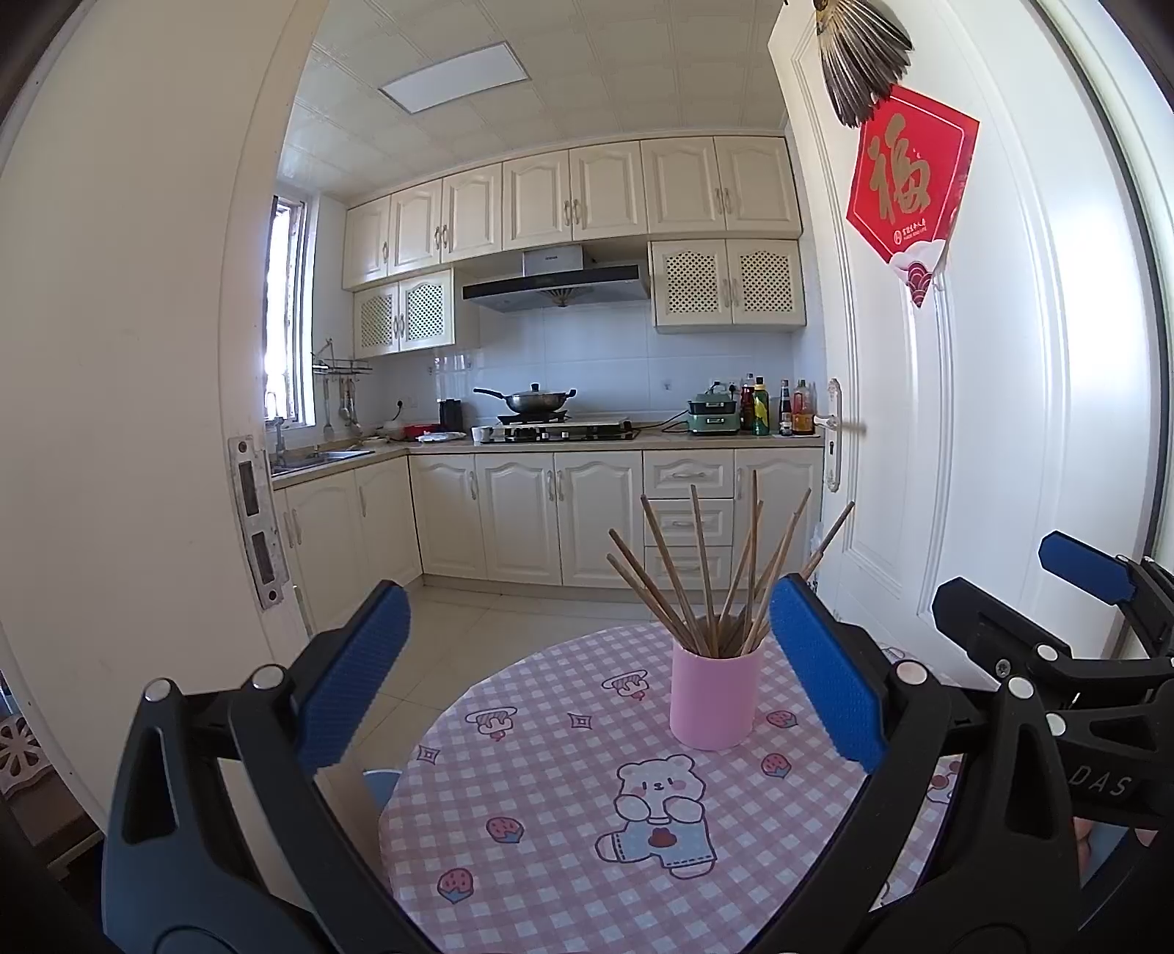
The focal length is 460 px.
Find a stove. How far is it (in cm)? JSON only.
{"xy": [536, 432], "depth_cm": 221.4}
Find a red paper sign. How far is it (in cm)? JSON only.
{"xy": [915, 153], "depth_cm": 43.7}
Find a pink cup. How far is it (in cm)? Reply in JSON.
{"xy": [715, 693], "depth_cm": 32.5}
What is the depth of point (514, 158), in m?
2.021
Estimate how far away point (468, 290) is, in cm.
211.1
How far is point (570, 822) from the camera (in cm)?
26.1
